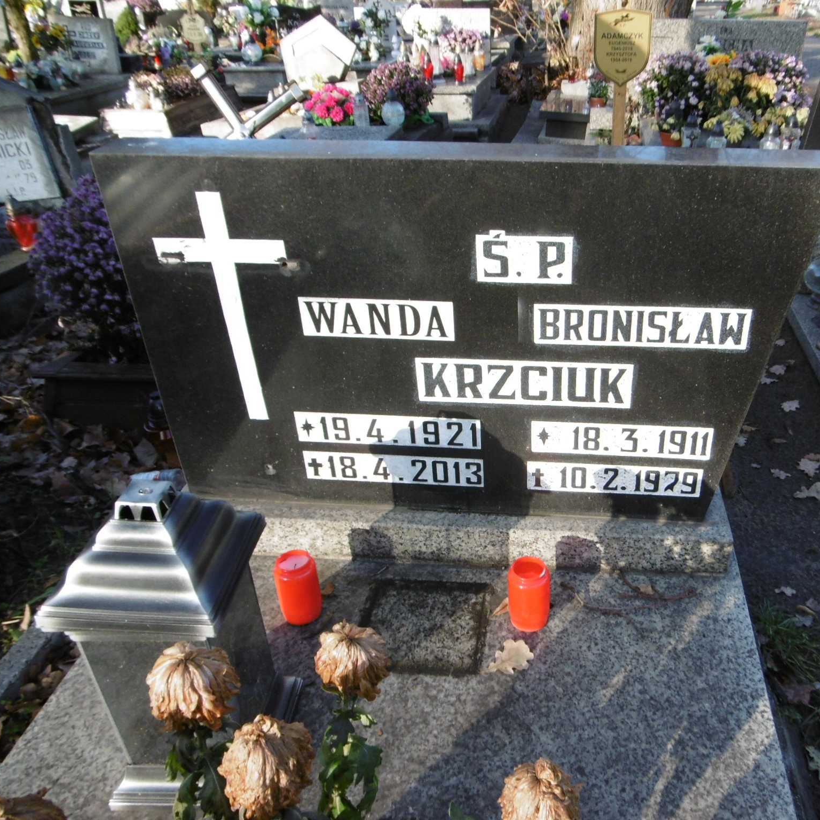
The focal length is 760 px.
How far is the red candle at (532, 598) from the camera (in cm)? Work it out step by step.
Edge pixels: (529, 556), (529, 632)
Real span: about 12.2 cm
Apparent span = 632 - 556 = 76 px
Distance from the camera = focal length * real span / apparent span = 760 * 12.2 / 76 = 122.0 cm
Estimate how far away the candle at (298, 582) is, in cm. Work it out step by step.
Edge pixels: (290, 550), (305, 624)
Real span: about 12.3 cm
Apparent span = sqrt((305 - 290)^2 + (624 - 550)^2) = 76 px
Distance from the camera = focal length * real span / apparent span = 760 * 12.3 / 76 = 123.0 cm
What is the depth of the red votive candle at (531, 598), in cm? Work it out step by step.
Edge pixels: (528, 556), (528, 631)
Real span: about 12.2 cm
Apparent span = 631 - 556 = 75 px
Distance from the camera = focal length * real span / apparent span = 760 * 12.2 / 75 = 123.6 cm
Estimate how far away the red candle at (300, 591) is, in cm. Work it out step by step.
Edge pixels: (291, 550), (305, 624)
Real span: about 12.2 cm
Apparent span = sqrt((305 - 291)^2 + (624 - 550)^2) = 75 px
Distance from the camera = focal length * real span / apparent span = 760 * 12.2 / 75 = 123.6 cm
